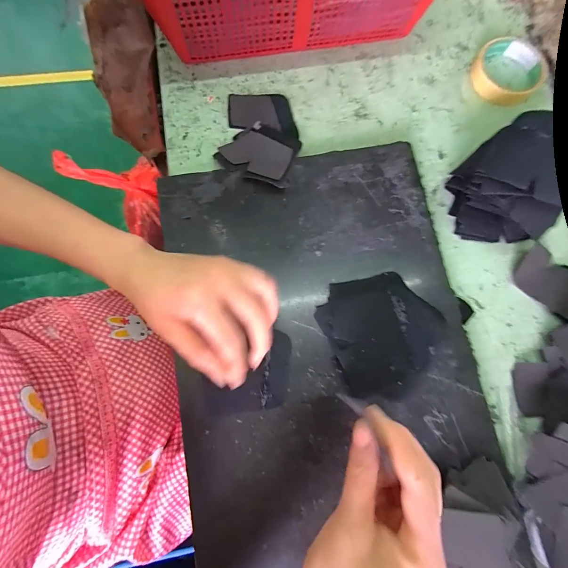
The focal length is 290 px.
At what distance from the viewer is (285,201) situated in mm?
326

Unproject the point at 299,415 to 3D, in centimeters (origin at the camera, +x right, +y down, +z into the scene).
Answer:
(1.5, 12.7, 28.1)

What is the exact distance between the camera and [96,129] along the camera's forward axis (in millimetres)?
1285

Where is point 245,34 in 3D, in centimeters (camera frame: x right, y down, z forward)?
(-4.7, -30.1, 35.1)

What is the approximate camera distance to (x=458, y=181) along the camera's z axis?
1.109 ft

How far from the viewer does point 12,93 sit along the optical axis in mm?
1300

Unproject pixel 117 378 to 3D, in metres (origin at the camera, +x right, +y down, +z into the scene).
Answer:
(-0.187, 0.107, 0.328)

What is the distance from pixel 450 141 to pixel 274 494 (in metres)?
0.453

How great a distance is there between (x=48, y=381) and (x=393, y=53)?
58.0cm

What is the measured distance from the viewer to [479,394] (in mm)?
289

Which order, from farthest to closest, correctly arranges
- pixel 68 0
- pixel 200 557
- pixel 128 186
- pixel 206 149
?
1. pixel 68 0
2. pixel 128 186
3. pixel 206 149
4. pixel 200 557

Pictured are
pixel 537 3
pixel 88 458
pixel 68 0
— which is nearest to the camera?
pixel 88 458

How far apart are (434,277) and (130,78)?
46.4 centimetres

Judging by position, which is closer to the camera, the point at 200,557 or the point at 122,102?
the point at 200,557

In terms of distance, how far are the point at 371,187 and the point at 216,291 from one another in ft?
0.728

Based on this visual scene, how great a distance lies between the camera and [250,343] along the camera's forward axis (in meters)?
0.237

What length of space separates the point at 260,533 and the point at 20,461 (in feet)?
0.660

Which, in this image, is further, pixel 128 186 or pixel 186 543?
pixel 128 186

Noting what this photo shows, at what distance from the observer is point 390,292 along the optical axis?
0.280 m

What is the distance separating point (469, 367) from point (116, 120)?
1.698 ft

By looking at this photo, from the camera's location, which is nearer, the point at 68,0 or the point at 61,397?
the point at 61,397

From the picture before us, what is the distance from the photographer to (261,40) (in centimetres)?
36.4

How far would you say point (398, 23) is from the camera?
0.380 metres
